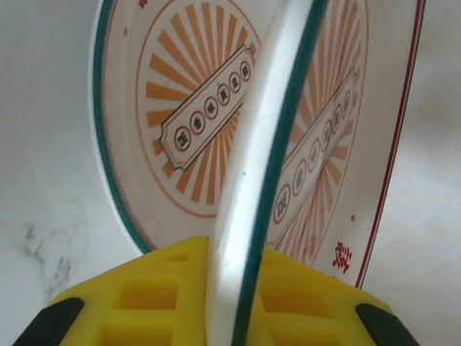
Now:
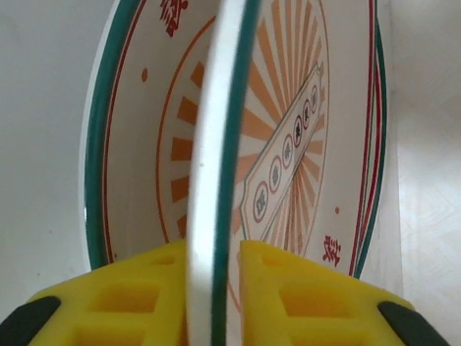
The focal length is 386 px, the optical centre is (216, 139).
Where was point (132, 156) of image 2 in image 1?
[119, 87]
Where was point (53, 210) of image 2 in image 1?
[68, 122]
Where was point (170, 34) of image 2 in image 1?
[142, 7]
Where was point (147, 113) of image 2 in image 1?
[129, 60]
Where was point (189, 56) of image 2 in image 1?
[156, 24]
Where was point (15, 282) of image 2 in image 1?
[45, 166]
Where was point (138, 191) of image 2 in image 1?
[124, 112]
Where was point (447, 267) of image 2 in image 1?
[390, 223]
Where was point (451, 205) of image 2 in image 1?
hidden
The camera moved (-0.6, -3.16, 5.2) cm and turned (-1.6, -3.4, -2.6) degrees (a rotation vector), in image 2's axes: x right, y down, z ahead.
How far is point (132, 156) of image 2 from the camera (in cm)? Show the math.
In image 1: (119, 87)
Lens distortion: small
Without the rotation = (119, 87) rotated by (1.6, 3.4, 2.6) degrees = (145, 73)
Shift in y = 73 - 156 = -83 px
Pixels from centre = 73 - 139 = -66 px
Depth = (focal length · move down - pixels from centre · move ahead) / shift = (386 · (-3.16) - (-66) · 5.2) / (-83) = (-1219.76 - (-343.2)) / (-83) = -876.56 / (-83) = 10.6 cm
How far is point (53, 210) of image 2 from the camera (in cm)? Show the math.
In image 1: (68, 122)
Lens distortion: small
Without the rotation = (68, 122) rotated by (1.6, 3.4, 2.6) degrees = (95, 106)
Shift in y = 106 - 210 = -104 px
Pixels from centre = 106 - 139 = -33 px
Depth = (focal length · move down - pixels from centre · move ahead) / shift = (386 · (-3.16) - (-33) · 5.2) / (-104) = (-1219.76 - (-171.6)) / (-104) = -1048.16 / (-104) = 10.1 cm
